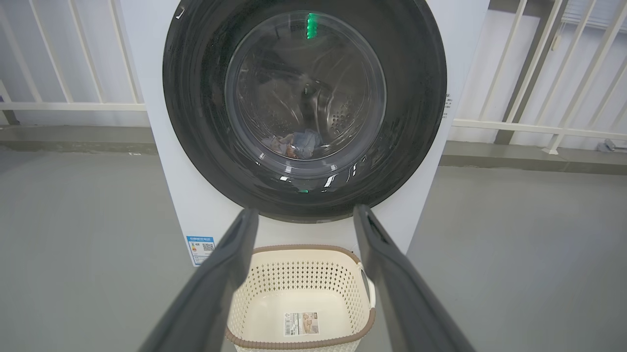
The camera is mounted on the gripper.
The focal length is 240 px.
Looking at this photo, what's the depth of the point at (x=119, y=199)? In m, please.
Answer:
0.90
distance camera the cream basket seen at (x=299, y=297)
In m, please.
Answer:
0.60
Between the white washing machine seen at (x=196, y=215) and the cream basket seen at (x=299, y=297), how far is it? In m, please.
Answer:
0.32
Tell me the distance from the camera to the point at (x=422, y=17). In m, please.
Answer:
0.34
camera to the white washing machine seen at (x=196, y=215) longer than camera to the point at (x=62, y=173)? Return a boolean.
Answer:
false
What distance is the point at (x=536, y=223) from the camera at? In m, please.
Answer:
0.90
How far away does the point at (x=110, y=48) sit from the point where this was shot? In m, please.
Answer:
1.03
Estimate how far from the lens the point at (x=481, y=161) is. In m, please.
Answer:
1.34
